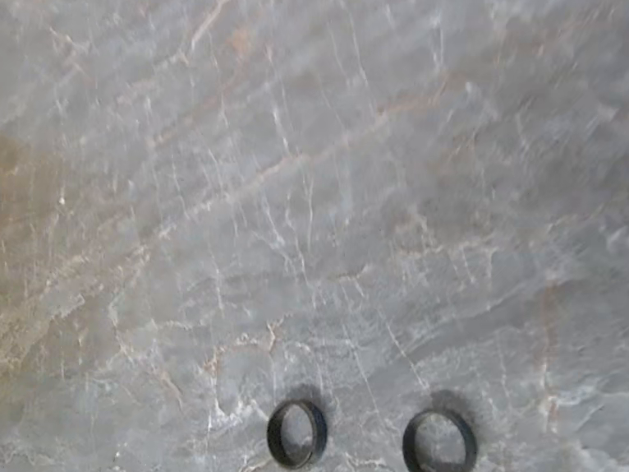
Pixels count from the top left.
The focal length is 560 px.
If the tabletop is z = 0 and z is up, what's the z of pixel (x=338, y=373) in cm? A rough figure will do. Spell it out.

Zero centimetres

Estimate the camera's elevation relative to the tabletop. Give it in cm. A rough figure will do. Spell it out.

Nineteen centimetres

